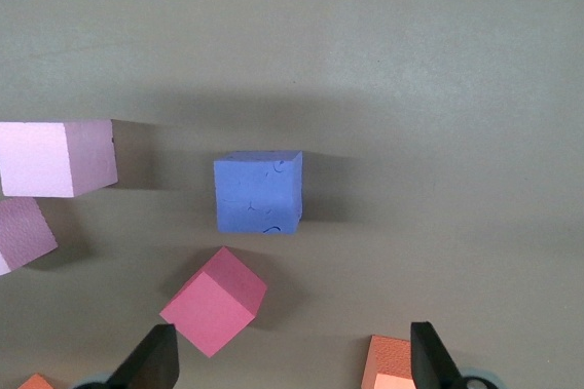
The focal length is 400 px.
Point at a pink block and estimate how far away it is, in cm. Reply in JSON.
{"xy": [219, 301], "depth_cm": 33.2}
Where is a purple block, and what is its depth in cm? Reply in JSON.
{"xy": [21, 234], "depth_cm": 35.6}
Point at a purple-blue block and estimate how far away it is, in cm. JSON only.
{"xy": [258, 183], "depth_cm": 30.8}
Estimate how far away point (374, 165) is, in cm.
36.0
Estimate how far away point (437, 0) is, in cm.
32.7
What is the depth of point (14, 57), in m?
0.35
